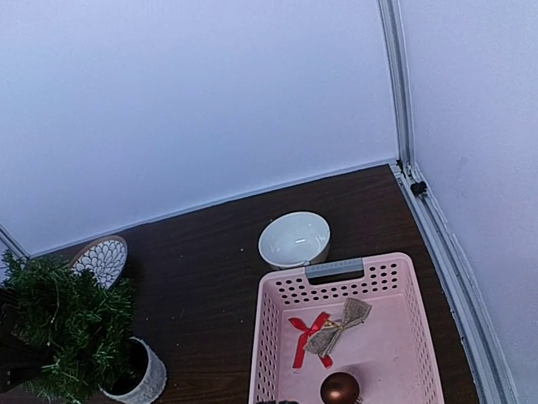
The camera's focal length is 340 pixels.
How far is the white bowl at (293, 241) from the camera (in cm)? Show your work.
Physical size ≈ 11.6 cm
Edge pixels: (258, 245), (329, 234)
Size in the image = sqrt((329 - 258)^2 + (245 - 234)^2) = 72 px
Depth = focal length * physical size / size in the image = 340 * 11.6 / 72 = 54.8 cm
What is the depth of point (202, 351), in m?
0.516
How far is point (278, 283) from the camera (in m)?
0.477
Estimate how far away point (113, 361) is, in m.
0.350
